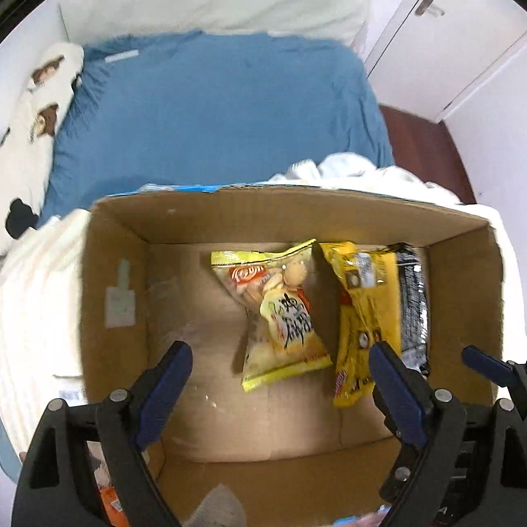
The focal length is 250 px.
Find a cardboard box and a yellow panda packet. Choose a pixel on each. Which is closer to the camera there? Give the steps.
Cardboard box: pixel (301, 461), depth ≈ 20.6 cm
Yellow panda packet: pixel (285, 347), depth ≈ 18.5 cm
Compare the depths: 18.5 < 20.6
Closer to the camera: yellow panda packet
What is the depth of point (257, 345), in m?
0.20
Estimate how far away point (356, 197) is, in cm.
14.3
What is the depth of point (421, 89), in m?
1.21
